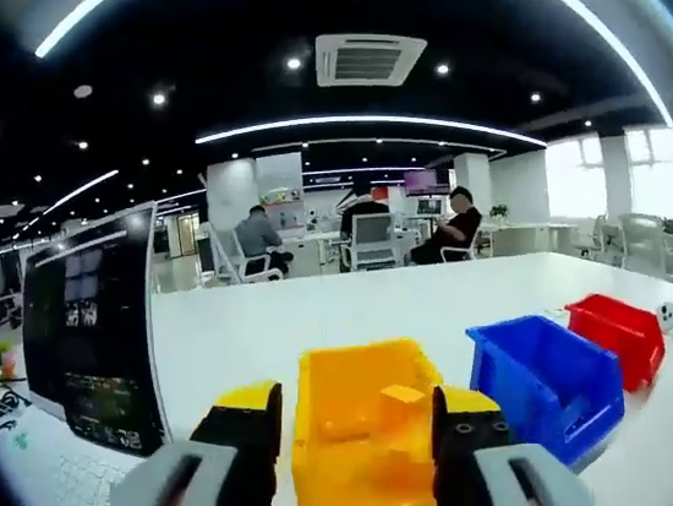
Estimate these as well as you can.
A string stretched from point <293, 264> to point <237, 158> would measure 10 feet.
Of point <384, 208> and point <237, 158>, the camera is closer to point <384, 208>.
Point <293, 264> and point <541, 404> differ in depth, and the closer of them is point <541, 404>.
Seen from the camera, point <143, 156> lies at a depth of 11 feet.
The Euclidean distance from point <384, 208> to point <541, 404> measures 9 feet.
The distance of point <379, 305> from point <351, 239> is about 7 feet.
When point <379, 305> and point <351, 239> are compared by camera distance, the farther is point <351, 239>.
